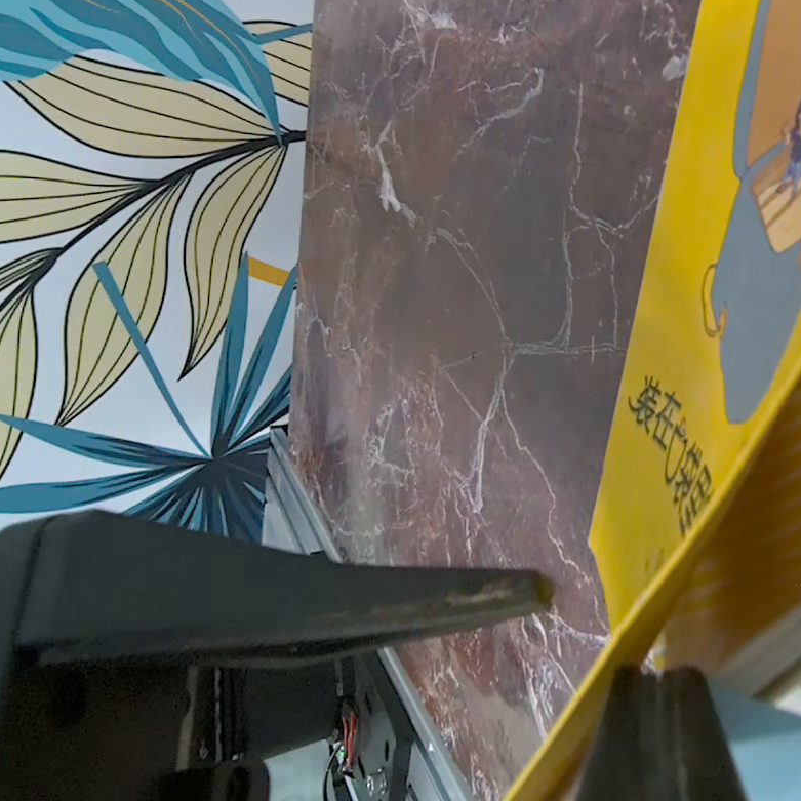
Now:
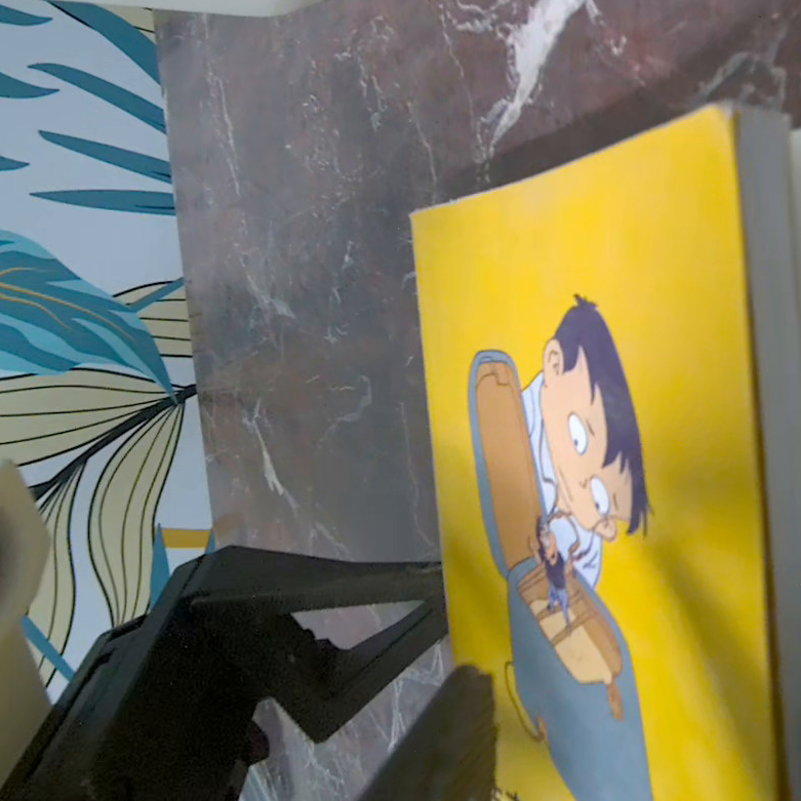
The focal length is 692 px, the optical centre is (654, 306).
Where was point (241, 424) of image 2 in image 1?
[360, 151]
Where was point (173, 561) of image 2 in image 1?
[254, 291]
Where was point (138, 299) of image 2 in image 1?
[264, 33]
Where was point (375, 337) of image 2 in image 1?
[563, 24]
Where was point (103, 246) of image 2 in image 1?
out of view
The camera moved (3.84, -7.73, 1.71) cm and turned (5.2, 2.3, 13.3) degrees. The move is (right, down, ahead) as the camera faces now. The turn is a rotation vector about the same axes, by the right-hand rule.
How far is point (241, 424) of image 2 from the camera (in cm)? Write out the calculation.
Match in image 1: (360, 151)
Lens distortion: small, but non-square pixels can throw off triangulation
Depth by eye ≈ 45.7 cm
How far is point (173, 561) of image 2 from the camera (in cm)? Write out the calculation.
Match in image 1: (254, 291)
Lens distortion: small, but non-square pixels can throw off triangulation
Depth by eye ≈ 61.9 cm
